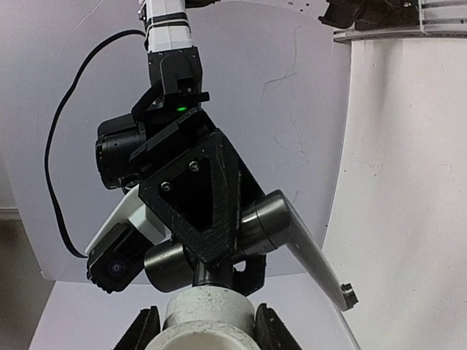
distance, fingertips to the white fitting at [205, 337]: 22mm
